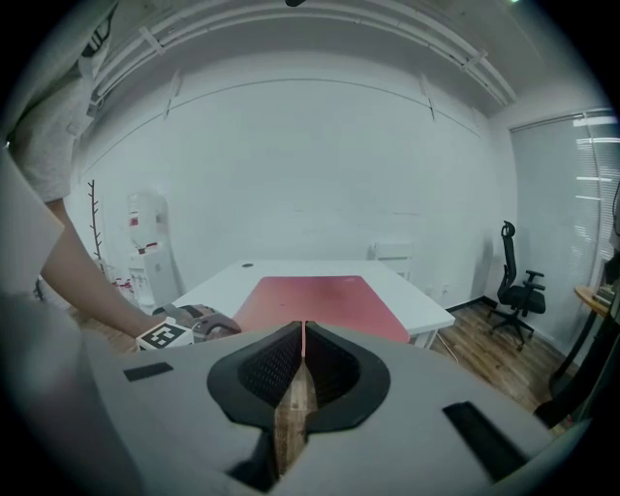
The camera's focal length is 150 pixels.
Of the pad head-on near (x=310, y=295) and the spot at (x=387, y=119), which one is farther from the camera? The spot at (x=387, y=119).
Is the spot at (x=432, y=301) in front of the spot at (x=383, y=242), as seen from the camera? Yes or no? Yes.
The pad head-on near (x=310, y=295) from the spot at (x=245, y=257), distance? 0.731m.
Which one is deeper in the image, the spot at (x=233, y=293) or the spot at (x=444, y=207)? The spot at (x=444, y=207).
